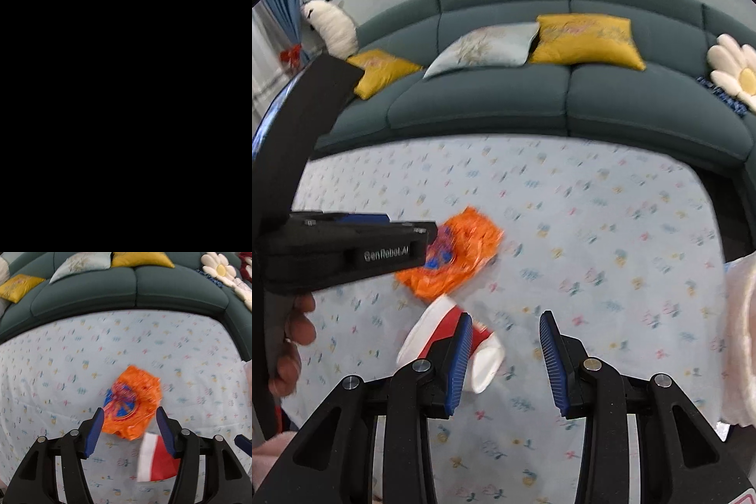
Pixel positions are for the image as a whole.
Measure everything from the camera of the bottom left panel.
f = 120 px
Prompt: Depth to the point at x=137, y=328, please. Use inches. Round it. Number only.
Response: 11

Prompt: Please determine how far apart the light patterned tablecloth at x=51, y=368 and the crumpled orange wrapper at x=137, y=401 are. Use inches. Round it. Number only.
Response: 8

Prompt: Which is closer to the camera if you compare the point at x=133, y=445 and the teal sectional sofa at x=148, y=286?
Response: point at x=133, y=445

